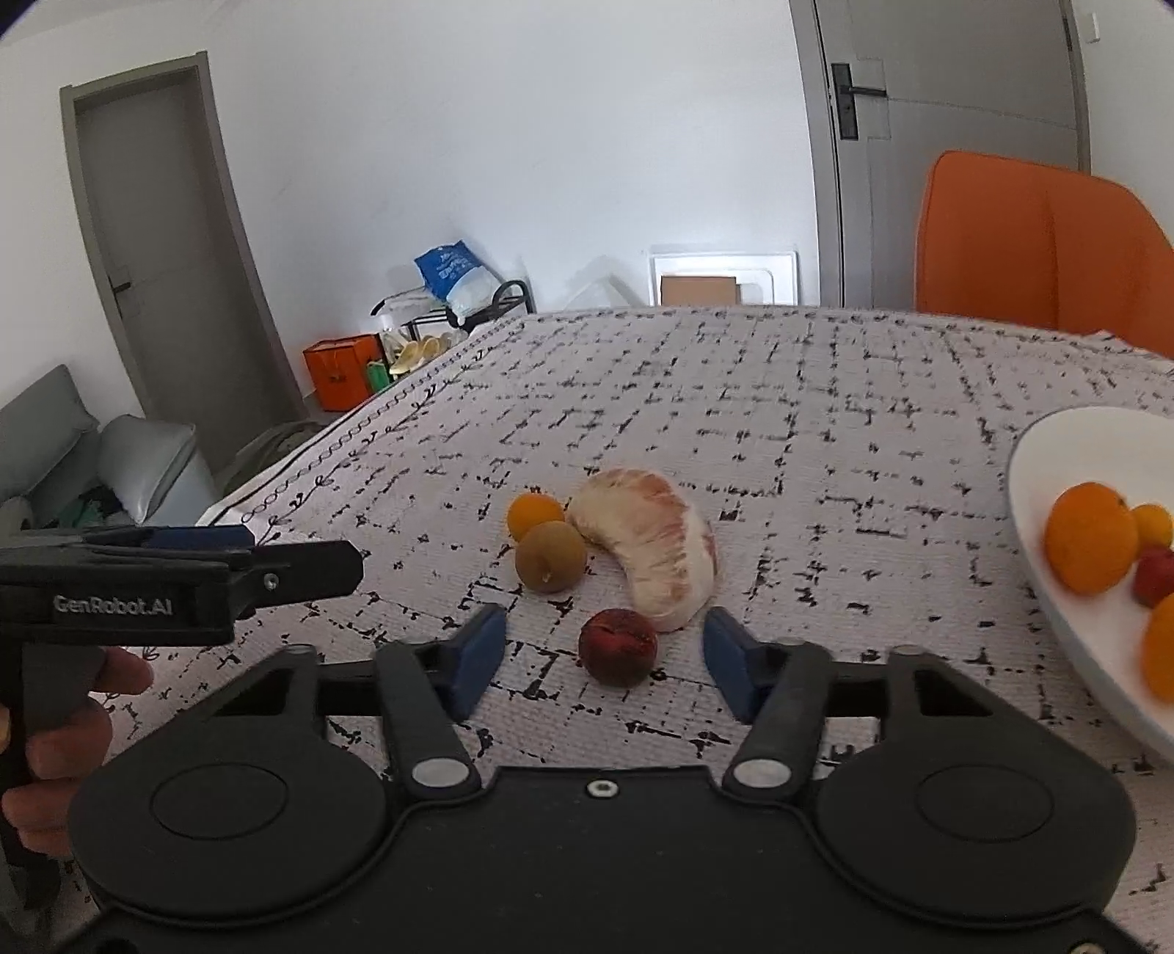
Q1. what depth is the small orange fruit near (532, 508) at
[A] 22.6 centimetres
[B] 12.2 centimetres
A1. A

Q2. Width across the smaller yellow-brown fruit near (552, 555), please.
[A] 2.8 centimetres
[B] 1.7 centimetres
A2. A

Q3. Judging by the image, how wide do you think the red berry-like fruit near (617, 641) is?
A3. 2.5 centimetres

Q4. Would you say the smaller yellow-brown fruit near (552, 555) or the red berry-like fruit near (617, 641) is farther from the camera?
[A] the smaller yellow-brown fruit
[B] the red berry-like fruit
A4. A

